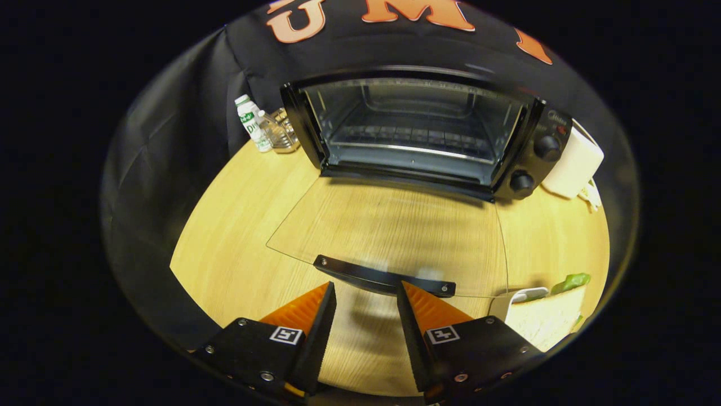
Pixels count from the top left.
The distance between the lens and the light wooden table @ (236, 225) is 277 mm.
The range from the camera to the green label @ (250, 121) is 290 mm.
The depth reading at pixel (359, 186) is 267 mm.
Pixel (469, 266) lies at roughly 192 mm from the camera.
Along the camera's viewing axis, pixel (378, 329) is 167 mm out.
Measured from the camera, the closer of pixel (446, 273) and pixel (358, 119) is pixel (446, 273).
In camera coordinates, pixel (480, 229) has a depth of 210 mm.
